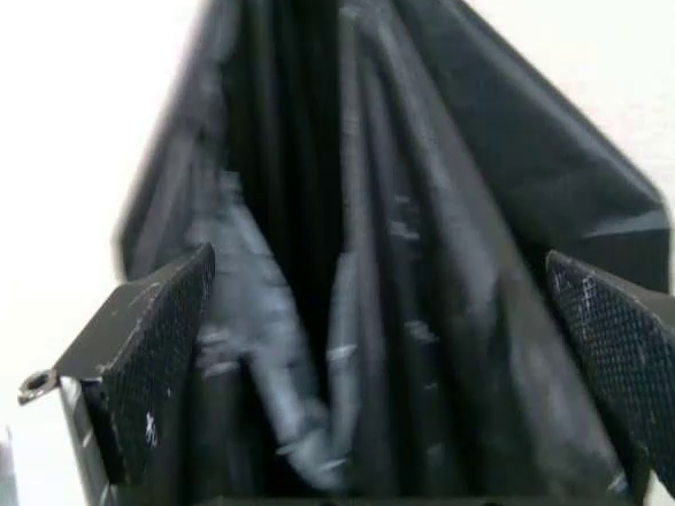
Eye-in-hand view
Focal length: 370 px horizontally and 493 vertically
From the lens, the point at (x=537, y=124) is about 6 in away.
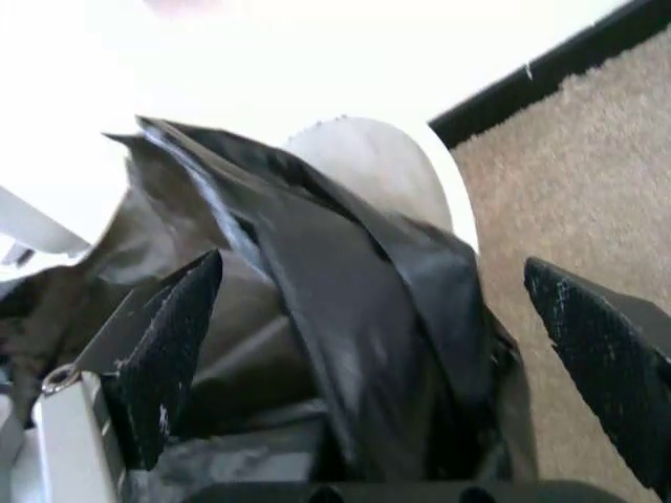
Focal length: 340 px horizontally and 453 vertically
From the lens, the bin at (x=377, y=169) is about 10 in away.
